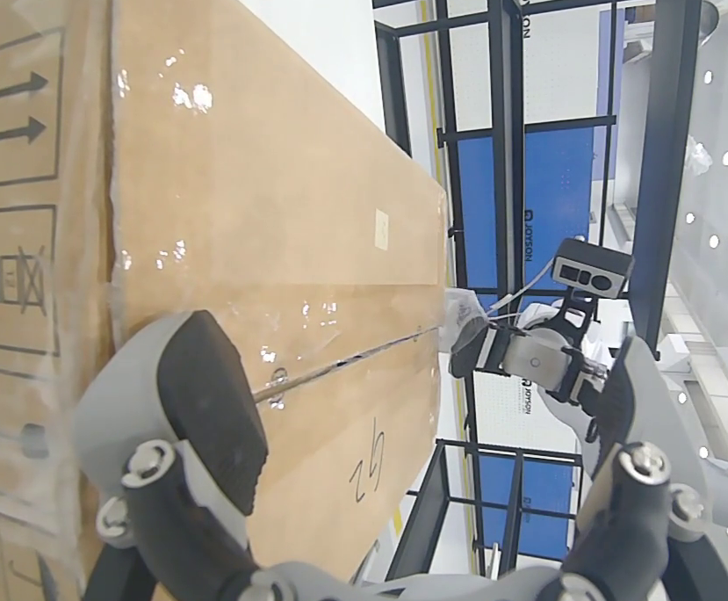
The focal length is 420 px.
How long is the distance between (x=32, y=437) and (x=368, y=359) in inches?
6.08

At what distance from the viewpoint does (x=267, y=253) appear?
152 mm

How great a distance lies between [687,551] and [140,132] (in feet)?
0.48

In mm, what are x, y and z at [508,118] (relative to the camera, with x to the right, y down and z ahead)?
(313, -398, 900)

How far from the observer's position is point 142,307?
105 millimetres

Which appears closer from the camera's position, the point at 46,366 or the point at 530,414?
the point at 46,366

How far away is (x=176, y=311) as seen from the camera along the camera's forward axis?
0.374 ft

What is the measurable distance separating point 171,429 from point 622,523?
8.5 centimetres

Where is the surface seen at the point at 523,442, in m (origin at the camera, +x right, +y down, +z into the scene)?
(1.390, 1.240, 3.476)

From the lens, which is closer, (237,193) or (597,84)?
(237,193)

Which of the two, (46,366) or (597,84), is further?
(597,84)

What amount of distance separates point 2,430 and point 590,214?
3132 mm

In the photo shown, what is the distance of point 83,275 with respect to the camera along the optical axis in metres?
0.10

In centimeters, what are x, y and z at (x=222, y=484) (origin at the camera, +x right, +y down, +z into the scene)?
(-2.9, 3.8, 8.8)

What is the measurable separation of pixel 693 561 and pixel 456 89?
9.938ft

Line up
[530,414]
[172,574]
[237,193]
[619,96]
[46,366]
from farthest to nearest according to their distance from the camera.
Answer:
[530,414] > [619,96] > [237,193] > [46,366] > [172,574]

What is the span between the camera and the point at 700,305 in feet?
17.19

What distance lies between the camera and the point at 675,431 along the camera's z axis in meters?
0.08

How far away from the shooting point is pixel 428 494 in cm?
157.6

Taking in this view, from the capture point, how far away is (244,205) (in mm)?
140

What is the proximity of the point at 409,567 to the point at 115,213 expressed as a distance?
5.245ft

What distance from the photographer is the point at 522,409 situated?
338.6 centimetres

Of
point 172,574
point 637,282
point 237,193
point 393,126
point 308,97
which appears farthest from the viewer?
point 393,126
